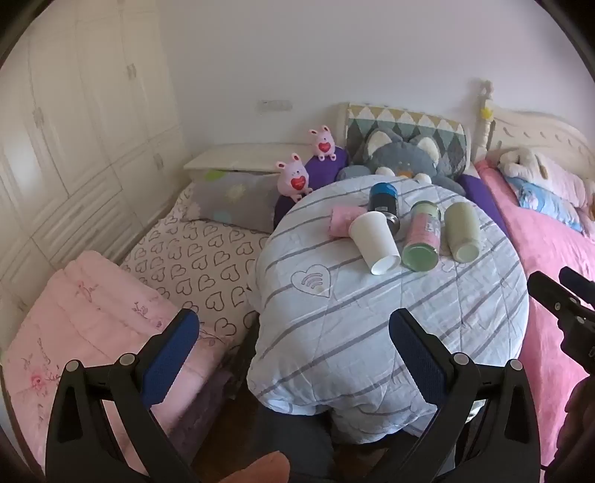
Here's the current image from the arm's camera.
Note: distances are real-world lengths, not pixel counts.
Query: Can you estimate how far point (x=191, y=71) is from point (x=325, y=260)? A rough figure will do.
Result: 73 inches
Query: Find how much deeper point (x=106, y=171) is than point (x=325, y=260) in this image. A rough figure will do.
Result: 30 inches
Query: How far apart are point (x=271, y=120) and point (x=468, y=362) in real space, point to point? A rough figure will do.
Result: 65 inches
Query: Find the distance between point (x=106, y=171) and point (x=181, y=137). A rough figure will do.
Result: 30 inches
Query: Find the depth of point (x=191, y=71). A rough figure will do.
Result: 51 inches
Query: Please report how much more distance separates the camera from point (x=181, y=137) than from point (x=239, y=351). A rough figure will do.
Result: 38 inches
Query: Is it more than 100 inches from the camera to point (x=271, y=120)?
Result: no
